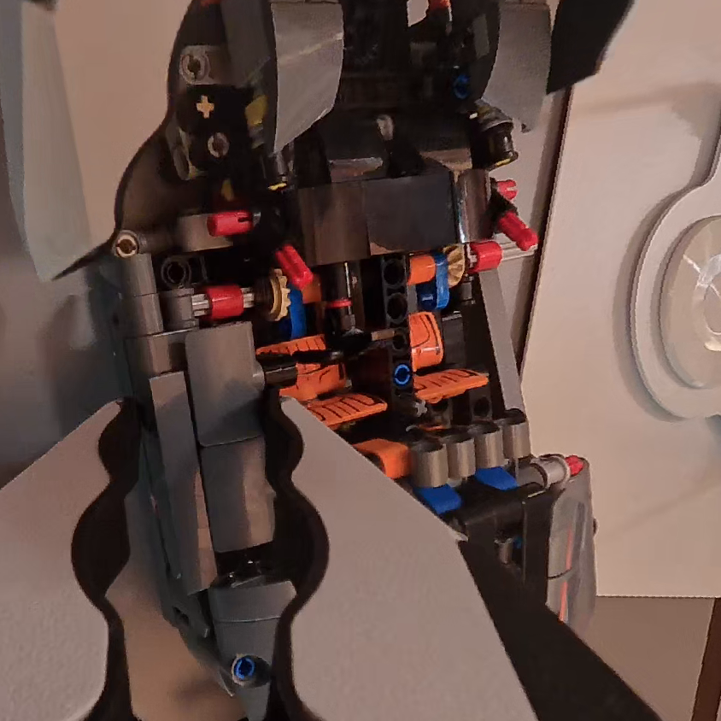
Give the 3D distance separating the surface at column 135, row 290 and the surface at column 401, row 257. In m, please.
Approximately 0.066 metres.
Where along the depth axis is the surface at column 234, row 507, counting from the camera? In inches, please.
Approximately 5.6 inches.
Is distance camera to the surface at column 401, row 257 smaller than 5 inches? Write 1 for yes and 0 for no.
0
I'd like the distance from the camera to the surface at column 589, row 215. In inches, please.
Approximately 10.5 inches.
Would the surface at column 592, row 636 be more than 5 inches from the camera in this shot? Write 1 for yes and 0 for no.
1
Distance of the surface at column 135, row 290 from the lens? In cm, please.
Approximately 13.6 centimetres.
